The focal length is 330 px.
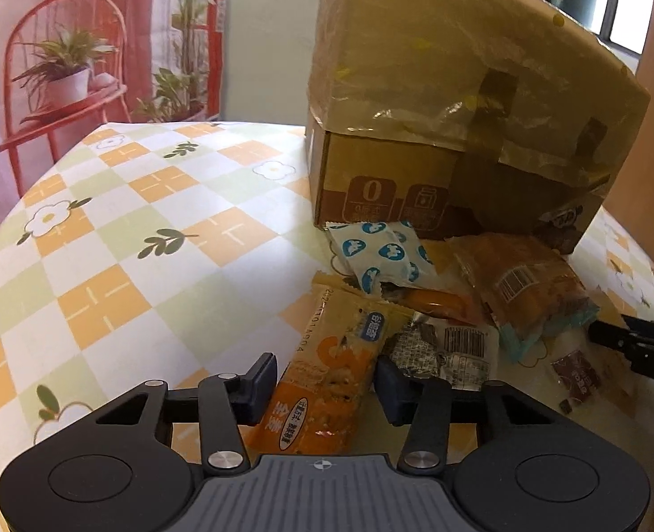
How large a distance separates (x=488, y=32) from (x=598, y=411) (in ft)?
0.880

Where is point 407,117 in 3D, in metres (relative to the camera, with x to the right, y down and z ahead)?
(0.051, -0.095, 0.195)

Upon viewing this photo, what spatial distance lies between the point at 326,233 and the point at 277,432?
16.5cm

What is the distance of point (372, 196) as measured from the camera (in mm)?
238

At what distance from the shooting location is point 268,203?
279mm

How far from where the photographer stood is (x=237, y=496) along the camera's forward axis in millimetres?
47

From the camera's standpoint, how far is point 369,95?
184mm

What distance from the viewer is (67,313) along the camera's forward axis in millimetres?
167

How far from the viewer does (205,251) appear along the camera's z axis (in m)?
0.227

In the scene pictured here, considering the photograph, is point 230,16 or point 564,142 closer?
point 564,142

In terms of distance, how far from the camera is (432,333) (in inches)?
7.47

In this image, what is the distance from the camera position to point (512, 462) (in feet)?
0.167

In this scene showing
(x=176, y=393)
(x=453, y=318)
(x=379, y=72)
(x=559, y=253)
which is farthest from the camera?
(x=559, y=253)

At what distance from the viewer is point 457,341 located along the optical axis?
186 mm

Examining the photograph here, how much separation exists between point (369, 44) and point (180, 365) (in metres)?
0.209

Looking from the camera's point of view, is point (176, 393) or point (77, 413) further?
point (77, 413)

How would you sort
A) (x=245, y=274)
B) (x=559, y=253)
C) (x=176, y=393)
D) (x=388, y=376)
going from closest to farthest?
(x=176, y=393) → (x=388, y=376) → (x=245, y=274) → (x=559, y=253)

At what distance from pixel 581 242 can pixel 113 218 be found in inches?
20.30

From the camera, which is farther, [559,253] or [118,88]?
[118,88]

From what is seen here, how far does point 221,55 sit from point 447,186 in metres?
1.278

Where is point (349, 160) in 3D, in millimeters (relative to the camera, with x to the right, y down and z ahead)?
(15, -71, 217)

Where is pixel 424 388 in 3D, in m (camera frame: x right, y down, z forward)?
(0.030, 0.037, 0.093)

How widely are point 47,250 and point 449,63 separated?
0.324 meters
